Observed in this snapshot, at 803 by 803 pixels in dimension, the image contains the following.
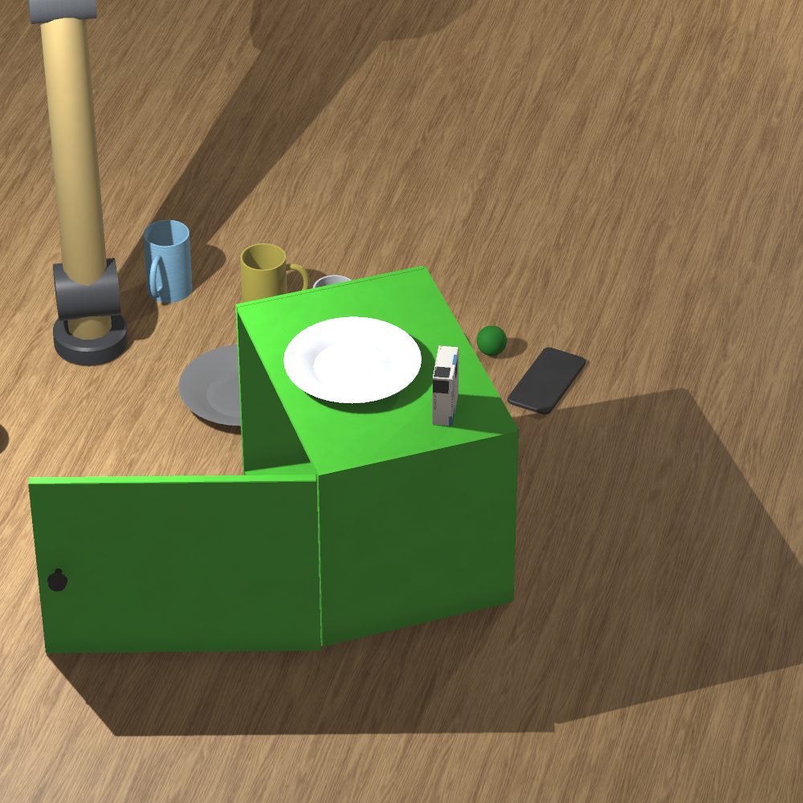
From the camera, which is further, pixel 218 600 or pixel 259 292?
pixel 259 292

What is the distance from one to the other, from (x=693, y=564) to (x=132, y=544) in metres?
0.835

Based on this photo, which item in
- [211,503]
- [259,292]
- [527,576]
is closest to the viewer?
[211,503]

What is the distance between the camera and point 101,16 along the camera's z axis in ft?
18.474

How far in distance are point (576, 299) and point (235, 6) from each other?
104.2 cm

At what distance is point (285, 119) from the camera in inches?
211.76

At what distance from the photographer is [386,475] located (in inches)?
165.88

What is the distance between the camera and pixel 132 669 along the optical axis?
4341mm

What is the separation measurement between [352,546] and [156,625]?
0.300 metres

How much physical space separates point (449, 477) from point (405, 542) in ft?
0.391

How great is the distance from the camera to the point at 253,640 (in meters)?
4.351

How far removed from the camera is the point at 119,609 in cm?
431.0

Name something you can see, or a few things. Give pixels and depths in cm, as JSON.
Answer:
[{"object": "mug", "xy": [168, 261], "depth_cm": 492.9}]

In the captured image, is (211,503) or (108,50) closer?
(211,503)

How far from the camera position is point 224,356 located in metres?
4.850

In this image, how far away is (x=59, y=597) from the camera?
4.295 m

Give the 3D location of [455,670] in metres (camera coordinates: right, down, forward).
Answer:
(0.075, 0.374, 4.339)

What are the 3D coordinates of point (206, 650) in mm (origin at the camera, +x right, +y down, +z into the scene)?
(-272, 349, 4363)
